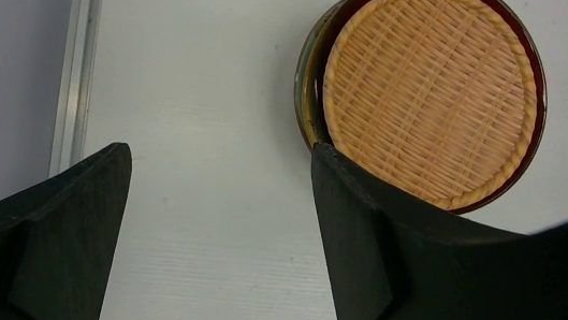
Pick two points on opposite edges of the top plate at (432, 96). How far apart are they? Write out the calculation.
Real span ≈ 17.7 cm
Edges: (335, 41), (531, 139)
Apparent span = √((531 - 335)² + (139 - 41)²) = 219 px
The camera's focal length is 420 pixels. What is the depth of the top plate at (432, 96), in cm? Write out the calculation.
Depth = focal length · real span / apparent span = 420 · 17.7 / 219 = 33.9 cm
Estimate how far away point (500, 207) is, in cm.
40.4
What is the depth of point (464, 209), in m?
0.32
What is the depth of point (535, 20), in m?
0.43
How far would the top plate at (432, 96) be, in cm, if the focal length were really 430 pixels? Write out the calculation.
Depth = focal length · real span / apparent span = 430 · 17.7 / 219 = 34.8 cm
